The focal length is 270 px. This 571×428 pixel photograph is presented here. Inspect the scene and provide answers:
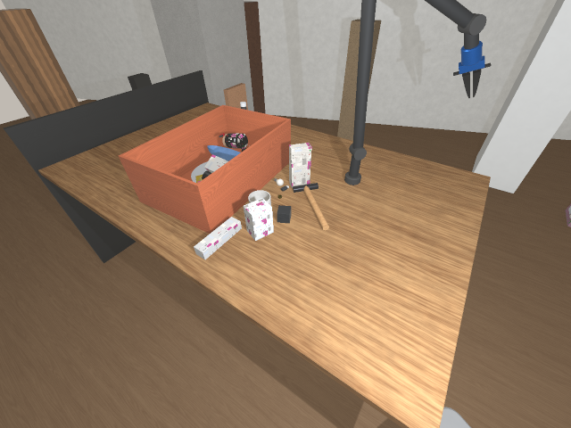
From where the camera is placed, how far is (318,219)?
1037 mm

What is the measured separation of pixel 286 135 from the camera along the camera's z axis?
1242mm

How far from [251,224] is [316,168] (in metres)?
0.54

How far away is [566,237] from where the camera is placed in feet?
6.35

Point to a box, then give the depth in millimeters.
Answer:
(259, 218), 904 millimeters

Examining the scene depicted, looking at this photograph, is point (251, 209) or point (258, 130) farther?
point (258, 130)

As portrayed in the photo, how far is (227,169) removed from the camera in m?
0.94

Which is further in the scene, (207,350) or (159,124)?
(159,124)

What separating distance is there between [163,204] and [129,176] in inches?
6.87

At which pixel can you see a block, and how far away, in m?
(284, 214), 0.995 m

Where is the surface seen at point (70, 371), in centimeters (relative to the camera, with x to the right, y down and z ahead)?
(-106.2, 78.0, 132.3)

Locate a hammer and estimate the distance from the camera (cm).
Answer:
[312, 201], 108.1 cm

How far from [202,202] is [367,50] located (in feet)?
2.38

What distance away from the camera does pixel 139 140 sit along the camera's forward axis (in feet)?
5.18

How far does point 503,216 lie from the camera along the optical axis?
2118 millimetres

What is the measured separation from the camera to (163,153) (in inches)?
45.30

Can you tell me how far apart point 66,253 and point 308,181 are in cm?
185.0

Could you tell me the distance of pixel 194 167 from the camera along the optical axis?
133.4 cm

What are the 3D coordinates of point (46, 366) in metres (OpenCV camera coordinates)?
(-1.197, 0.767, 1.340)

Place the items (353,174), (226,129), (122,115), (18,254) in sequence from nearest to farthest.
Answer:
1. (353,174)
2. (226,129)
3. (122,115)
4. (18,254)
